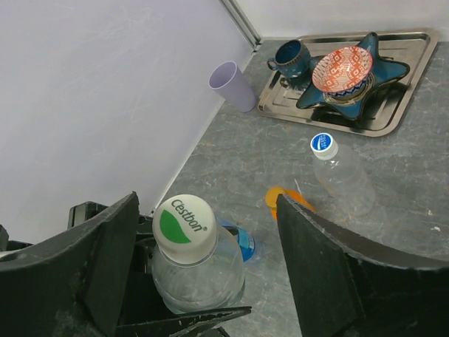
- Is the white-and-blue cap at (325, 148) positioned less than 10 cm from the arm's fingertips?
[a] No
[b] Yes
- a
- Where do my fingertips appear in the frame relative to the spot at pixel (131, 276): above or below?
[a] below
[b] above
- b
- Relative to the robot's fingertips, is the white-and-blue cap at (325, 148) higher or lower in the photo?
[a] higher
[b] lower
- a
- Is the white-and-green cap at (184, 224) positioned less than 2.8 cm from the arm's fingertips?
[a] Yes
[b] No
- a
